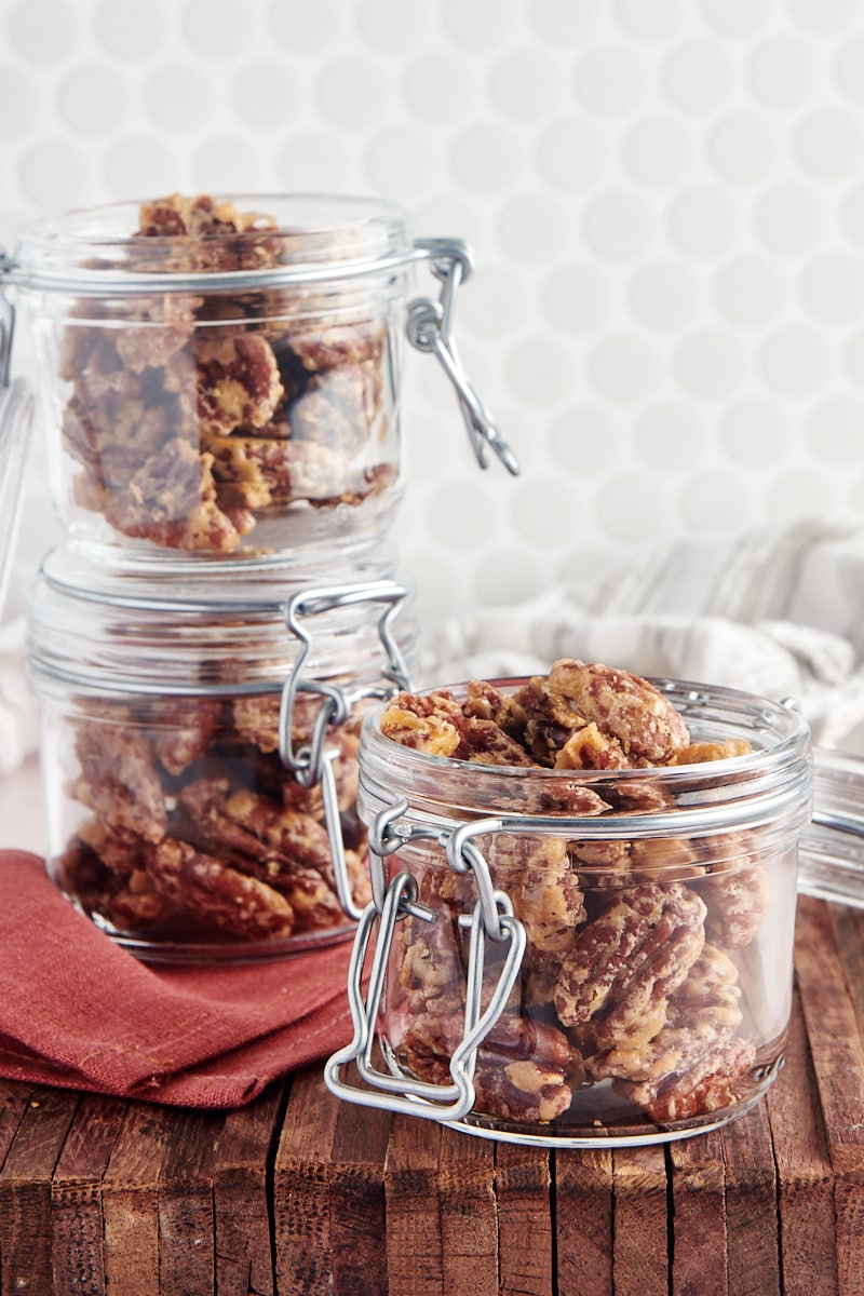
Quick one: depth of the jar rim at column 551, row 786?
19.9 inches.
is the metal wire bail clasp at column 333, row 705 nearer to camera compared to the glass jar at column 582, row 933
True or false?
False.
Could you work out the distance between the metal wire bail clasp at column 333, row 705 and the jar rim at column 551, row 786?
4.6 inches.
Of the point at column 755, row 850 and the point at column 287, row 878, which has the smaller depth?
The point at column 755, row 850.
